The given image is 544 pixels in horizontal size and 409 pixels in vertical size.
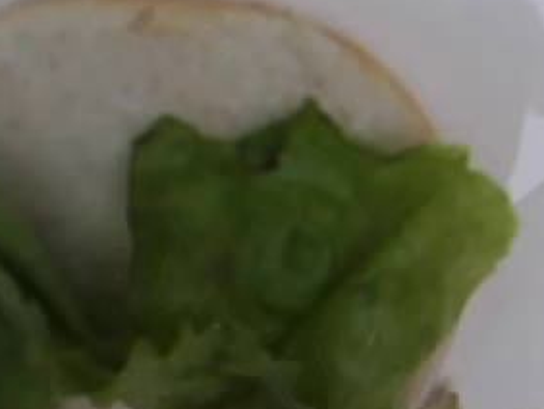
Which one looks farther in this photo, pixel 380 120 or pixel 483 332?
pixel 483 332

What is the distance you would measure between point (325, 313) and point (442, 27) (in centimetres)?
4.6

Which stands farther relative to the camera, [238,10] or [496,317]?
[496,317]

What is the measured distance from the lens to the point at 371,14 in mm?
141

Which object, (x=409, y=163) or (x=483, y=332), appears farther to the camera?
(x=483, y=332)

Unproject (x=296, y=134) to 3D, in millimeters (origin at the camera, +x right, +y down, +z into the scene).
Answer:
(3, -10, 134)

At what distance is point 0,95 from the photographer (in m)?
0.134

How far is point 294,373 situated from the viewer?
13.1 centimetres

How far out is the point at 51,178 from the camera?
13.9 centimetres

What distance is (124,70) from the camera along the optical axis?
0.133 m

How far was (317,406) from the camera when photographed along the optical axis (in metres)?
0.133

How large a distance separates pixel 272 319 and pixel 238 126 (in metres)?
0.028

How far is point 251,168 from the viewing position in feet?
0.436

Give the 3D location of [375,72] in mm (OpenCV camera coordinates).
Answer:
(15, -19, 137)

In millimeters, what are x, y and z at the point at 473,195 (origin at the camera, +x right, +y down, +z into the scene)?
(28, -1, 132)

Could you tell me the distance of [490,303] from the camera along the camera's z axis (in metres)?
0.161

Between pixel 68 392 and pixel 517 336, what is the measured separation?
0.257ft

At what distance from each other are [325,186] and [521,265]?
0.044 metres

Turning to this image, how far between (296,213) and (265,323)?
0.052ft

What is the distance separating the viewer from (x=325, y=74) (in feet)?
0.441
